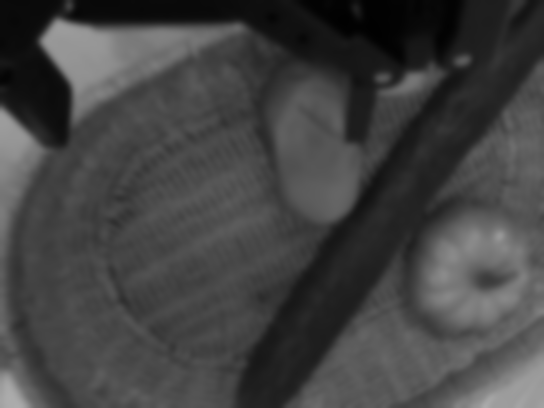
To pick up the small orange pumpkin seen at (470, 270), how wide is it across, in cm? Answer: 7.7
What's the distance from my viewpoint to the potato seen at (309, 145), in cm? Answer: 31.4
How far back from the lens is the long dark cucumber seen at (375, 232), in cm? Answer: 34.8
